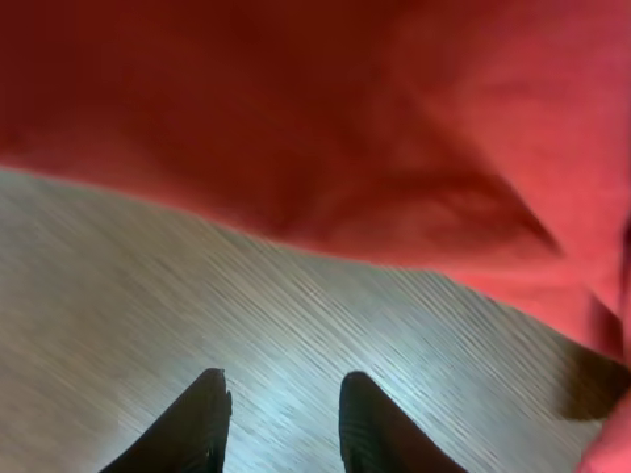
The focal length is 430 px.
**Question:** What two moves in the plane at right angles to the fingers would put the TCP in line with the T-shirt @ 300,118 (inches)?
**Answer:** Right by 0.2 inches, up by 1.9 inches

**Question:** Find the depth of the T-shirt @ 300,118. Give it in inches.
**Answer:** 5.2 inches

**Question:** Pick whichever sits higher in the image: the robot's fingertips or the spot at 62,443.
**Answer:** The robot's fingertips

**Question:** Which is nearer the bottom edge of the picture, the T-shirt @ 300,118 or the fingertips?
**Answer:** The fingertips

